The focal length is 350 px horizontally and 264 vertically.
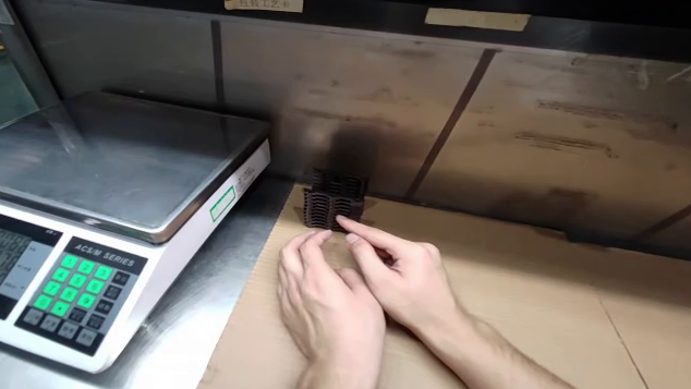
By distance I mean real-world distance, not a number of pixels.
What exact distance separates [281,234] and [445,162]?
22.3cm

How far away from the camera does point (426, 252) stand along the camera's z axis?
0.331 meters

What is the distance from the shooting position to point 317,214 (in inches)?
15.79

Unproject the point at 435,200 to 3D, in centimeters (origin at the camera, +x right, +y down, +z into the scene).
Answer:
(11.5, 0.7, 48.8)

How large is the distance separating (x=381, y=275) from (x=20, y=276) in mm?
291

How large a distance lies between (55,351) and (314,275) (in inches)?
7.86

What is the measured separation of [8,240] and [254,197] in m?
0.257

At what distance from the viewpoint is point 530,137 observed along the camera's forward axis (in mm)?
380

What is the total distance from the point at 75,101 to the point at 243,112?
26.0 centimetres

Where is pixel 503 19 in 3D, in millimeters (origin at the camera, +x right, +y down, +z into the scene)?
(127, -188, 280)

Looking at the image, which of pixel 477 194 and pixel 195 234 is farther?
pixel 477 194

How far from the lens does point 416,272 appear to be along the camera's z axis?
32.1cm

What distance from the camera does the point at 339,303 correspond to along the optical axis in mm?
297

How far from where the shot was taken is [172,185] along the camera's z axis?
27.6cm

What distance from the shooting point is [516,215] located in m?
0.485

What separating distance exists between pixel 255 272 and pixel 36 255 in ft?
0.634

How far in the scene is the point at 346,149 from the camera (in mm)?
444

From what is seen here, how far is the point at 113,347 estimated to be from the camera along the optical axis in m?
0.246

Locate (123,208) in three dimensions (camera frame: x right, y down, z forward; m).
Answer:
(-0.173, 0.016, 0.252)

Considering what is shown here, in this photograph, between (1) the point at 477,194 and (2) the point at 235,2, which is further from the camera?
(1) the point at 477,194
